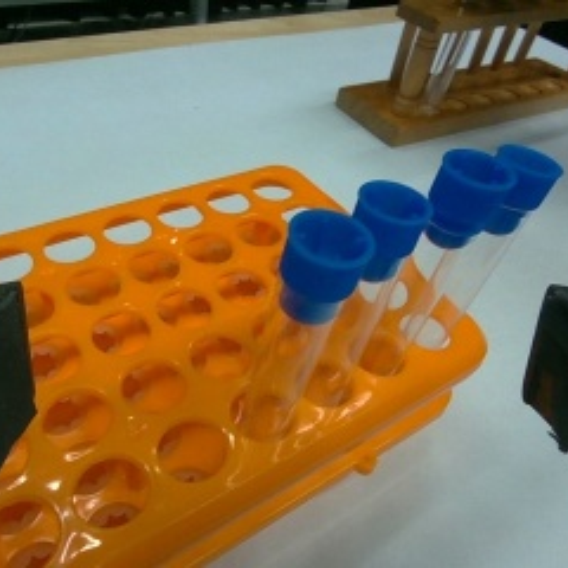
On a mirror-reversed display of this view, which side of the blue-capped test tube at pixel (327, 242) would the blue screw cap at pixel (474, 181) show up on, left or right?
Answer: Left.
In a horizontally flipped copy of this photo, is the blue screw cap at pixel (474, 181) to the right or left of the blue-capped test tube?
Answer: Left.
